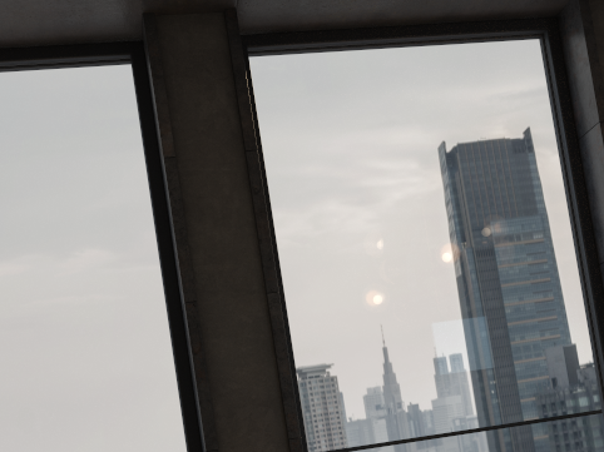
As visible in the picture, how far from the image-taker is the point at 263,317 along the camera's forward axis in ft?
14.9

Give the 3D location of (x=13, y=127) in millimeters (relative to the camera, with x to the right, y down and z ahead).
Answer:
(-1197, -398, 4883)

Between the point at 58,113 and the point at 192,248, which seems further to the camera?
the point at 58,113

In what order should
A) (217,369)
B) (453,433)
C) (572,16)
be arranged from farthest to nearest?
1. (572,16)
2. (453,433)
3. (217,369)

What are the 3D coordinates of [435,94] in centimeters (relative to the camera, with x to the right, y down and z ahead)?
(62, -60, 519)

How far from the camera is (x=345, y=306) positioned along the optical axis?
4.89 metres

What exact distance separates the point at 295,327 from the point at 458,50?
1519 millimetres

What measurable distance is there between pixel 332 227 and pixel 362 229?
14cm

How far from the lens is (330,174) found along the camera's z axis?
5.02m

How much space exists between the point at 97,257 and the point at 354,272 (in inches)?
43.1

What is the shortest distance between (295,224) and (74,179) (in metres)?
0.94

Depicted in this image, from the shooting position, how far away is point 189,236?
4595 mm

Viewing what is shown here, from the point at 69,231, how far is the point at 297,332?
1040 millimetres

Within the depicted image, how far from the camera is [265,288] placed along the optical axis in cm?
458

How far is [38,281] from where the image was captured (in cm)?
473

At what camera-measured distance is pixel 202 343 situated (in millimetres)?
4462

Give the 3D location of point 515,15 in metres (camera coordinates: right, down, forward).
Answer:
(1.00, -0.97, 5.27)

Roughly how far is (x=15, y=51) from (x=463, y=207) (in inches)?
79.5

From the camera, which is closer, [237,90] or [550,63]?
[237,90]

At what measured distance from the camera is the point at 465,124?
5.17 metres

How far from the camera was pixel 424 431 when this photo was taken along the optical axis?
4793 millimetres

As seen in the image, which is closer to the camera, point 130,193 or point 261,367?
point 261,367

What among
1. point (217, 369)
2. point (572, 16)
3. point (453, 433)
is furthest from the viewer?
point (572, 16)
